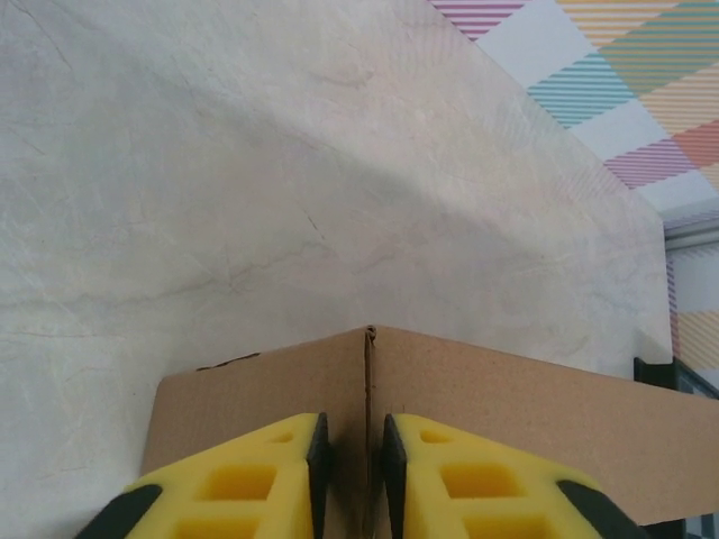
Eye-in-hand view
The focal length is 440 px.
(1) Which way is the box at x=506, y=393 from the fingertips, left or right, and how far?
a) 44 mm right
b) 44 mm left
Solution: a
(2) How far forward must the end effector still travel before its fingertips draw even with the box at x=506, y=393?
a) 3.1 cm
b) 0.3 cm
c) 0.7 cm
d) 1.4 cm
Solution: a
